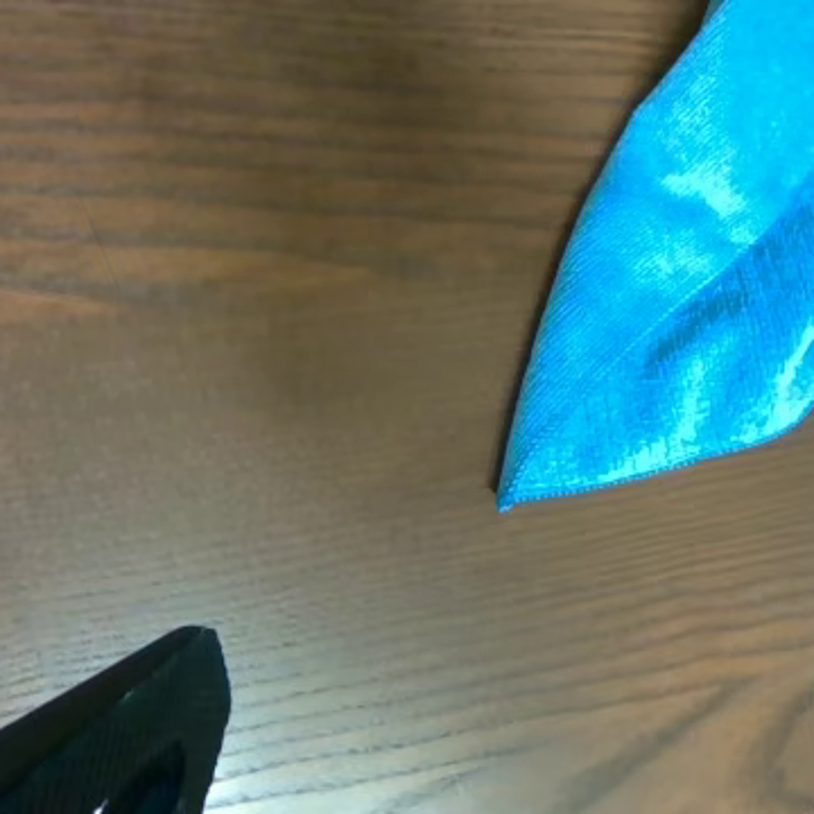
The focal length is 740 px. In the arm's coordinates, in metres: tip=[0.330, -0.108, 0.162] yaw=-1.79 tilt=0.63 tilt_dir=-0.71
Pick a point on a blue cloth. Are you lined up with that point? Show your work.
Blue cloth: at (776, 193)
Going straight down, the gripper lands at: (358, 545)
Gap right in the picture ~ 0.159 m
Gap up in the picture ~ 0.139 m
Picture right, in the arm's axes = (cos(yaw), sin(yaw)) = (cos(-1.79), sin(-1.79)) = (-0.217, -0.976)
Picture up, in the arm's axes = (-sin(yaw), cos(yaw)) = (0.976, -0.217)
Move = gap right * picture right + gap up * picture up = 0.159 * (-0.217, -0.976) + 0.139 * (0.976, -0.217) = (0.101, -0.185) m
Target = tip + move = (0.330, -0.108) + (0.101, -0.185) = (0.431, -0.293) m
Distance to move = sqrt(0.101**2 + (-0.185)**2) = 0.211 m
Lined up (within 0.02 m)? 0.211 >= 0.02, so no
